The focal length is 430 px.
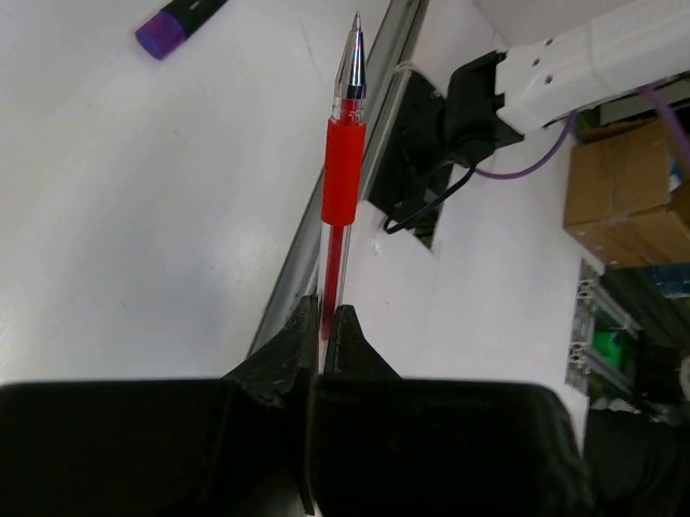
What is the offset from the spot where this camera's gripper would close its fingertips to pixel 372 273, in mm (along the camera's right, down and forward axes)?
(36, -5, 313)

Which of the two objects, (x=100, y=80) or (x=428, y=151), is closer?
(x=100, y=80)

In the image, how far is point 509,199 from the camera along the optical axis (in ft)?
2.150

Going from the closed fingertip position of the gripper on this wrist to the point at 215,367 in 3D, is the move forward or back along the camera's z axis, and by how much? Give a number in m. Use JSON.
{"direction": "forward", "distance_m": 0.203}

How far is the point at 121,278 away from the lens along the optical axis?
12.41 inches

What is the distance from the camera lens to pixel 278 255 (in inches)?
15.73

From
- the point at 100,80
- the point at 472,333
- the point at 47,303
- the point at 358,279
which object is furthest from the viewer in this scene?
the point at 472,333

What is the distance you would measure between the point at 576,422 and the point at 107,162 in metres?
0.777

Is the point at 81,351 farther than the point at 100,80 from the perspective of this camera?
No

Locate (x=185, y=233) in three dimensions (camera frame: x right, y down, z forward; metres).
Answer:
(-0.131, -0.024, 0.348)

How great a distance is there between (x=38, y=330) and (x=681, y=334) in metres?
4.793

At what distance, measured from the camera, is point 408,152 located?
49.2 centimetres

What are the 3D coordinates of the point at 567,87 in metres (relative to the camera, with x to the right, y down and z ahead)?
(0.179, -0.140, 0.337)

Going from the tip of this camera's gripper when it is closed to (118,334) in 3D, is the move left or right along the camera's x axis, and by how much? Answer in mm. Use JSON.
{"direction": "left", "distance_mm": 162}

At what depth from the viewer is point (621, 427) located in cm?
81.6

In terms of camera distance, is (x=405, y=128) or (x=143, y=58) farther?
(x=405, y=128)

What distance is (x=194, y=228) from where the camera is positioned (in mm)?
353

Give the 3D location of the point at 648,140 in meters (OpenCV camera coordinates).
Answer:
(0.490, -0.197, 0.676)

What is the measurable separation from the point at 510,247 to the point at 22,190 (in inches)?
23.46

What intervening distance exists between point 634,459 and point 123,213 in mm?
972

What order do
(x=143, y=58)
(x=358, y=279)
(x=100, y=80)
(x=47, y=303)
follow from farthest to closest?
(x=358, y=279) > (x=143, y=58) > (x=100, y=80) > (x=47, y=303)

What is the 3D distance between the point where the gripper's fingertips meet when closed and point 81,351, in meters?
0.236

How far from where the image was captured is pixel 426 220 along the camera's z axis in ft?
1.753

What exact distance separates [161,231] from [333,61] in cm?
27.0

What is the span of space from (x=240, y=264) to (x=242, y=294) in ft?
0.088

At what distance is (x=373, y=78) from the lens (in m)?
0.509

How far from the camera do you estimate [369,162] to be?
1.587 ft
